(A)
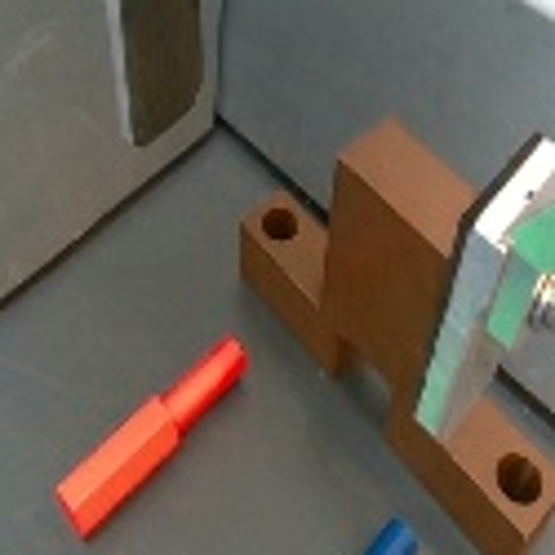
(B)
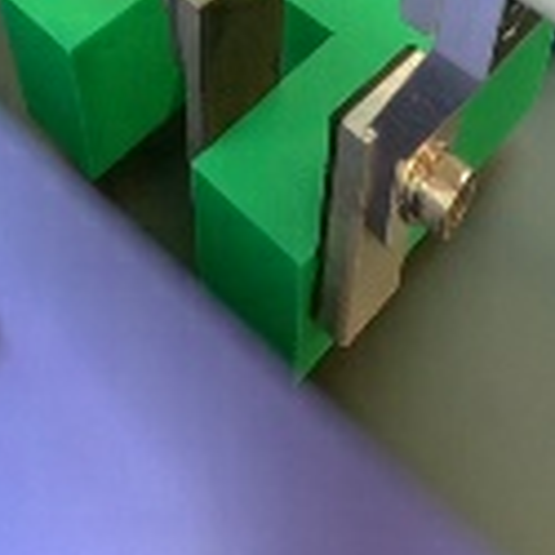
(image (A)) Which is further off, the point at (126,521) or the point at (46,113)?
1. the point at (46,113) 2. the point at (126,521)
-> 1
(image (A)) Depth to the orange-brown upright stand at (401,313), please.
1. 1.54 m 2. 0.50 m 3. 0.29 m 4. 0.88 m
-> 3
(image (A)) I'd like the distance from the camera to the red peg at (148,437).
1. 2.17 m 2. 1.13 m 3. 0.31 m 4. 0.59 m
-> 3
